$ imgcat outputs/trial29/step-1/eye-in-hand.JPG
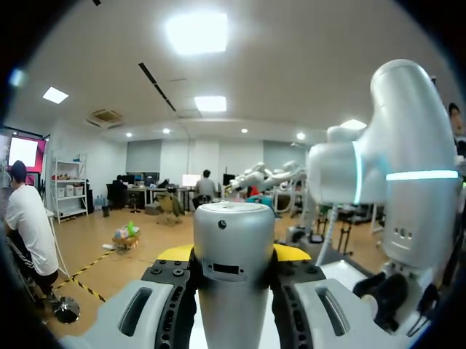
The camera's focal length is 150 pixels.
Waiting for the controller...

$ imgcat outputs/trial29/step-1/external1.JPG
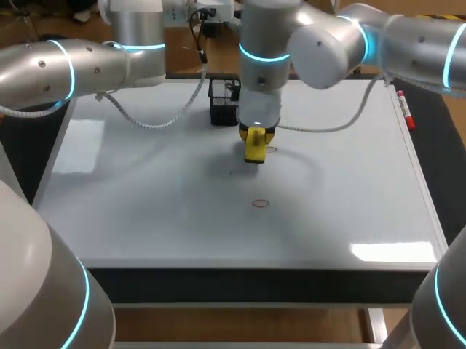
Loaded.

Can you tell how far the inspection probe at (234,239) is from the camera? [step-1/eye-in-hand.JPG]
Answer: 0.07 m
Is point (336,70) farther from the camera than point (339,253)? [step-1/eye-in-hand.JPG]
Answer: yep
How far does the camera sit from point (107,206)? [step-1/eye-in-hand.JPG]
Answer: 3.17 m
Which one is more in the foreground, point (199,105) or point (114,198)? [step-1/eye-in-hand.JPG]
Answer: point (199,105)
